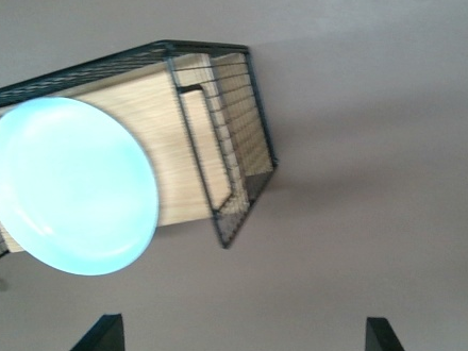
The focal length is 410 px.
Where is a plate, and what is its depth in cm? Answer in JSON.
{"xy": [71, 186], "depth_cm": 41.8}
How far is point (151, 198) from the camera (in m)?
0.398
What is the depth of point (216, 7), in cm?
49.8
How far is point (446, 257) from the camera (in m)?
0.546
